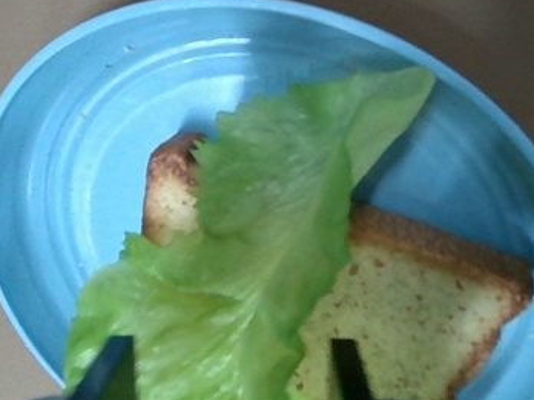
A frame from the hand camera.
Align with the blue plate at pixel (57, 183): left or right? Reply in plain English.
Measured against the claw, the blue plate at pixel (57, 183) lies left.
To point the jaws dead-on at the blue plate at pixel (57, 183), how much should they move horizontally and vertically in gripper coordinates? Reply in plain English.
The in-plane displacement from the gripper axis to the blue plate at pixel (57, 183) amounts to 6.7 centimeters left and 4.3 centimeters up.
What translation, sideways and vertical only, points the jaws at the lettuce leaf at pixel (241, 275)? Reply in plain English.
In the wrist camera view, aligning the jaws with the lettuce leaf at pixel (241, 275) takes a move of 0.2 centimeters right and 2.9 centimeters up.
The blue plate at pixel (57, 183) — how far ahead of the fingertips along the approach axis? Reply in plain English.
The gripper's remaining advance to be level with the blue plate at pixel (57, 183) is 5.7 centimeters.
